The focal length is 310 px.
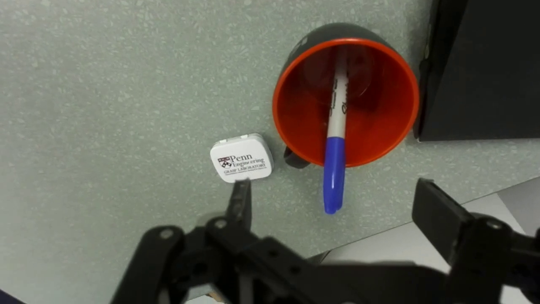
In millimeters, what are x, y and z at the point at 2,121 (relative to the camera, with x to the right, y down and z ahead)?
(-298, -35, 343)

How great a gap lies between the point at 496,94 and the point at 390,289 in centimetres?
21.1

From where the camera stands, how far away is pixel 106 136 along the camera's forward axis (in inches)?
13.35

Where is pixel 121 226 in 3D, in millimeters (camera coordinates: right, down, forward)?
(-205, 101, 424)

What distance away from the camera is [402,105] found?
0.197 metres

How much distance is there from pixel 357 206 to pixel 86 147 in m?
0.314

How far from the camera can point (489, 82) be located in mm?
222

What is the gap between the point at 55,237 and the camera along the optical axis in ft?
1.496

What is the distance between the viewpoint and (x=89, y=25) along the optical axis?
0.270m

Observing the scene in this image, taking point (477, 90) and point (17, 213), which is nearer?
point (477, 90)

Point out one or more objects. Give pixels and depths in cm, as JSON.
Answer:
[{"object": "small white tin", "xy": [242, 158], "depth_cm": 31.5}]

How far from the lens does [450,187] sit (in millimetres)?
323

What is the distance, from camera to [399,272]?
3.65 inches

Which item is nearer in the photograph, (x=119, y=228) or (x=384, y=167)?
(x=384, y=167)

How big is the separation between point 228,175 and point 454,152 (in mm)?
226

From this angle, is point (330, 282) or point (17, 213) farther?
point (17, 213)

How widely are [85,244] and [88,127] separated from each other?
0.714ft

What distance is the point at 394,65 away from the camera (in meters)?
0.187
